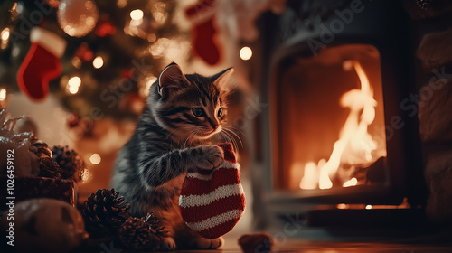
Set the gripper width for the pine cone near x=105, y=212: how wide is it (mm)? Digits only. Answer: 55
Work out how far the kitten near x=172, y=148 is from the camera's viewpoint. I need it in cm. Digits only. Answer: 75.9
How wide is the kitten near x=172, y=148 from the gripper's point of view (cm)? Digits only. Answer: 12.0
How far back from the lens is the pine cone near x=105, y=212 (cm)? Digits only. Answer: 76.7
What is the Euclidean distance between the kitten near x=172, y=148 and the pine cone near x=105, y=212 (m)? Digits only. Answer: 0.122
